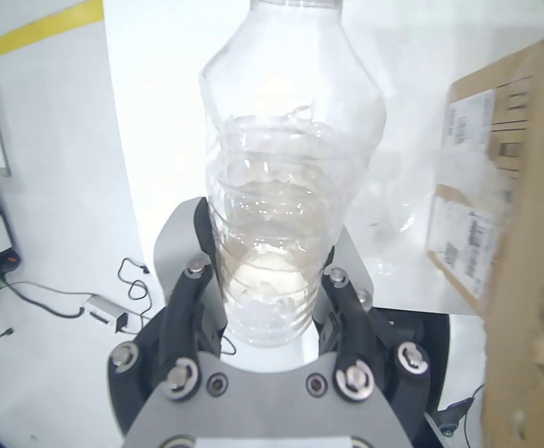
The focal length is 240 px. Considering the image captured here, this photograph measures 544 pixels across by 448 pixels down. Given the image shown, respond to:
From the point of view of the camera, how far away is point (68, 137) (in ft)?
3.583

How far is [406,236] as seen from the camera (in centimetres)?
35.0

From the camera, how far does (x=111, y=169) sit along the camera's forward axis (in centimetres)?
111.1

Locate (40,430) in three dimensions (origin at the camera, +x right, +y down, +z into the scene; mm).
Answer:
(-2678, 2398, 2342)

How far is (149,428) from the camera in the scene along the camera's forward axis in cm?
5.1

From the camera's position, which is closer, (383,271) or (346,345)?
(346,345)

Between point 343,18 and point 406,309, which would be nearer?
point 343,18

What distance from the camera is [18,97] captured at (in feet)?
3.539

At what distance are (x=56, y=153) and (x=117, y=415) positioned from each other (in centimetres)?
157.0

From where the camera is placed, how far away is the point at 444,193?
0.965 ft

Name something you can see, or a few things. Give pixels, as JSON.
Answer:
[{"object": "clear plastic bottle", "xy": [287, 131]}]

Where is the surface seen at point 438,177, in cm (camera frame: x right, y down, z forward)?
(22.6, -6.4, 31.1)

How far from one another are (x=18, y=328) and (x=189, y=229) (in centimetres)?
285.6

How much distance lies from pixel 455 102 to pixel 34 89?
1708mm

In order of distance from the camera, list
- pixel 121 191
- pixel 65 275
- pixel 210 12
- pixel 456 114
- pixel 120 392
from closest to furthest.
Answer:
pixel 120 392, pixel 456 114, pixel 210 12, pixel 121 191, pixel 65 275

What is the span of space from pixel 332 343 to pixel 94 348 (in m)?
2.233

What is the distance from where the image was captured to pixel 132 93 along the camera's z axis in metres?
0.366

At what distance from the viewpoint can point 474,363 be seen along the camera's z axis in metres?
0.706
